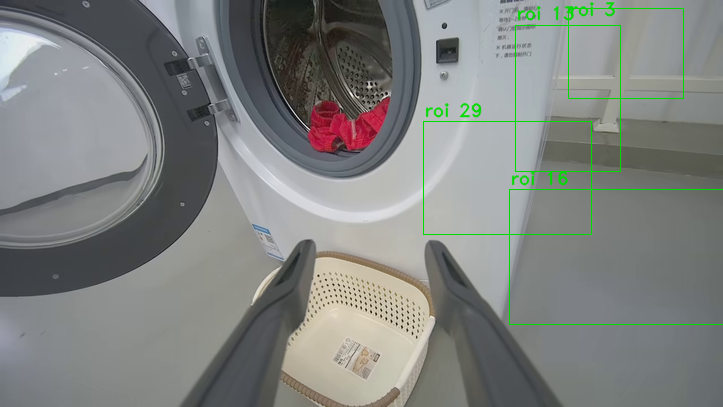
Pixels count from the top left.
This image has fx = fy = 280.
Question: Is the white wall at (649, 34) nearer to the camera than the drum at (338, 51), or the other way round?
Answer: drum

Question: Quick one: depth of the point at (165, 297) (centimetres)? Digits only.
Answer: 74.5

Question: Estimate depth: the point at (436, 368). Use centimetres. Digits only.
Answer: 47.1

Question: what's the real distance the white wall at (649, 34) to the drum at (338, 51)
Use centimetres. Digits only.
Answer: 92.3

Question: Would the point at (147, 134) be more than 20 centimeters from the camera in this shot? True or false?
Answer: True

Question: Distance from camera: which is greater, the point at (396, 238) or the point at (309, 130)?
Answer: point at (309, 130)

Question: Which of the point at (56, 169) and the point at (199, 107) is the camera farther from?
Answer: point at (199, 107)

